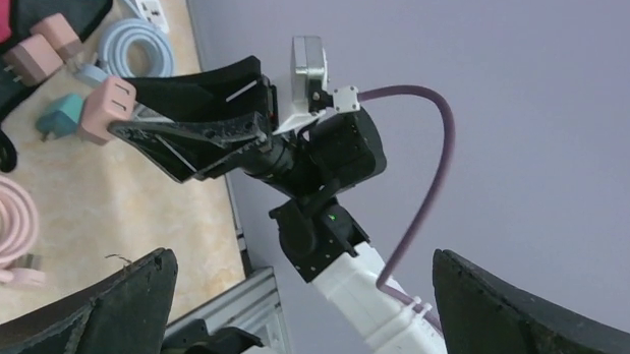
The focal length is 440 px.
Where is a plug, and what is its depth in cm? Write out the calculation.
Position in the image: (108, 106)
Edge pixels: (92, 141), (123, 79)
Size in pixels = √((123 - 92)² + (141 - 79)²) = 69 px
Physical size ≈ 5.7 cm
Distance = focal length · physical size / size in pixels = 440 · 5.7 / 69 = 36.3 cm
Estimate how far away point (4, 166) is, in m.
0.456
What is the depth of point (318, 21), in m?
0.732
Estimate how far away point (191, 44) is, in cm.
75.6
